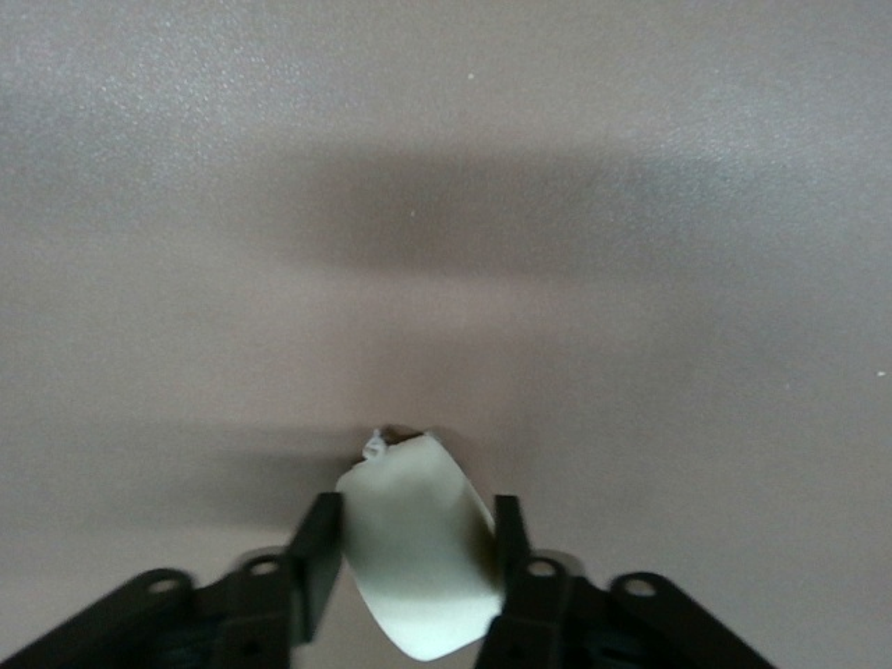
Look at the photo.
What is the depth value of the bun? 5.4 in.
Compute the real length of the bun. 2.3 in.
For a 0.8 in opening, is the bun narrow enough? No.
